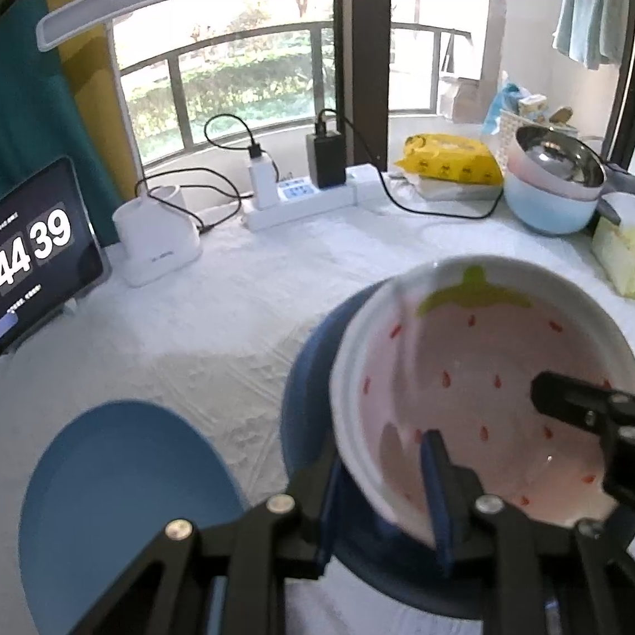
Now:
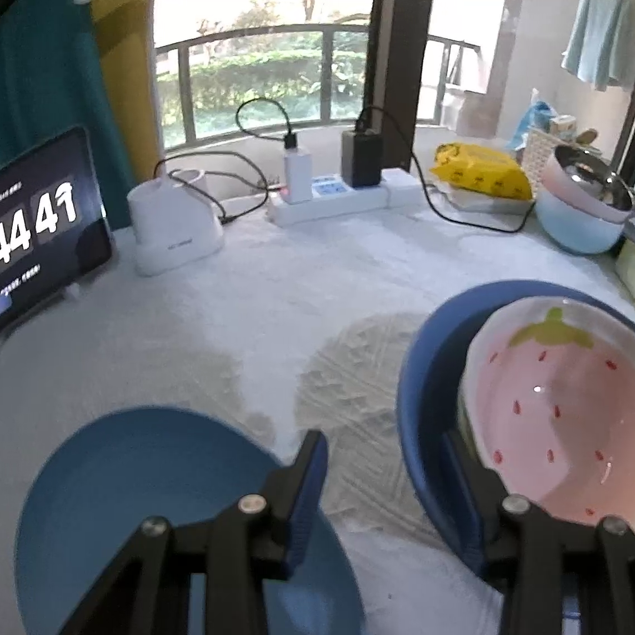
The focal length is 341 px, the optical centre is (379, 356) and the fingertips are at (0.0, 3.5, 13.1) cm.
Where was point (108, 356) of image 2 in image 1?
[97, 361]
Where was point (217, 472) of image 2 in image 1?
[172, 457]
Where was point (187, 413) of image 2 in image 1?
[146, 404]
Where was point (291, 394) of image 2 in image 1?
[244, 386]
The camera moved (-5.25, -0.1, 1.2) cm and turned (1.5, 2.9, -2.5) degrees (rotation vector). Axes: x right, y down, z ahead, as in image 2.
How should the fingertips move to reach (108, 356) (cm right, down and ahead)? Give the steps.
Same point in image 1: (97, 361)
Lens distortion: too large to triangulate
Depth: about 20.9 cm
Right of the camera: about -21.7 cm
Down from the camera: about 0.0 cm
From the fingertips = (right, down, depth) - fingertips = (-21.7, 0.0, 20.9) - (0.0, 3.5, 13.1) = (-21.7, -3.5, 7.8) cm
Between the fingers? no
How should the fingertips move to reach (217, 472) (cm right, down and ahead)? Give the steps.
Same point in image 1: (172, 457)
Lens distortion: too large to triangulate
Depth: about 14.7 cm
Right of the camera: about -8.0 cm
Down from the camera: about 5.7 cm
From the fingertips = (right, down, depth) - fingertips = (-8.0, 5.7, 14.7) - (0.0, 3.5, 13.1) = (-8.0, 2.2, 1.6) cm
Between the fingers? no
